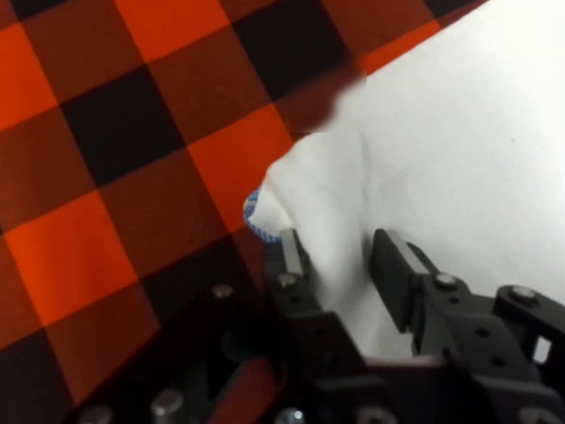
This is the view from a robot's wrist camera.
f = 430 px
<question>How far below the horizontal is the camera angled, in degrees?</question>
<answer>80 deg</answer>
